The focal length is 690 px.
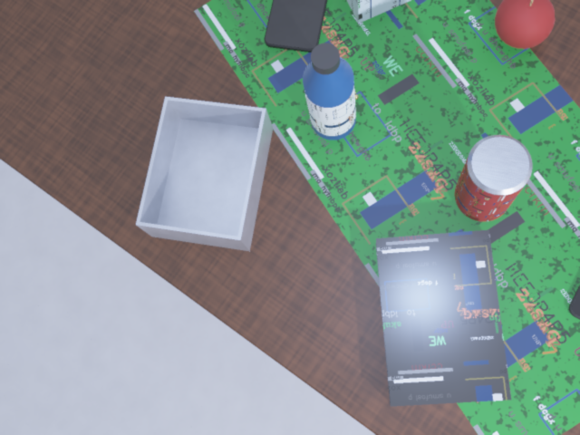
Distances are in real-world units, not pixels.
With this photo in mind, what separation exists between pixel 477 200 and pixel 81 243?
1290 mm

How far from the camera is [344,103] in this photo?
2.551 ft

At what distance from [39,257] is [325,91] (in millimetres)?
1287

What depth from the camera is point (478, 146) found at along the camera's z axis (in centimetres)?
72.3

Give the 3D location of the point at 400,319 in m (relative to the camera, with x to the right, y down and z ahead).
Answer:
(0.124, 0.115, 0.780)

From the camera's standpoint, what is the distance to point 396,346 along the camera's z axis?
0.77 meters

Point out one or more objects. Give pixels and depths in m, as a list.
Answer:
- bottle (330, 92): 0.749 m
- bin (206, 173): 0.877 m
- can (492, 178): 0.713 m
- book (441, 319): 0.775 m

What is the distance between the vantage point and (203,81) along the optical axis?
91.3cm

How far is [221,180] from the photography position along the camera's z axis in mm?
872

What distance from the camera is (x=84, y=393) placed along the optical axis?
5.583 ft

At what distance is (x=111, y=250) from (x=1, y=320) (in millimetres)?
330

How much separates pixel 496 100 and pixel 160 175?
0.43 metres

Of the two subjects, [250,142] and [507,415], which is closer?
[507,415]

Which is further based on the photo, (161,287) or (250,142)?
(161,287)

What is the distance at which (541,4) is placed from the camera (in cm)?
81.8

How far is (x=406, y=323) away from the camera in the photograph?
778 mm

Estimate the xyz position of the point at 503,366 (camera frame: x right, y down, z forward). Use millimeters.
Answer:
(233, 163, 755)

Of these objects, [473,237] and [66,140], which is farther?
[66,140]
